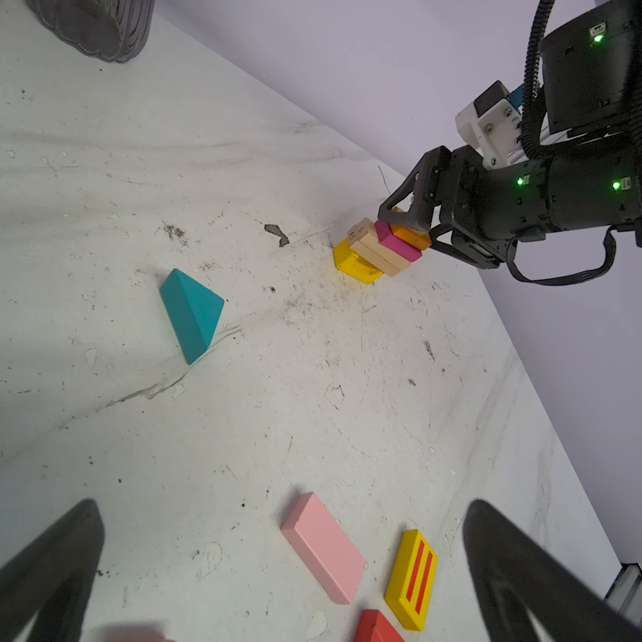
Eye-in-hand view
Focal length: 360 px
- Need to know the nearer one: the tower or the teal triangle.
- The teal triangle.
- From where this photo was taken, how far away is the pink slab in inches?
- About 9.4 inches.
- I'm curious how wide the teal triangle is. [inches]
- About 1.6 inches.
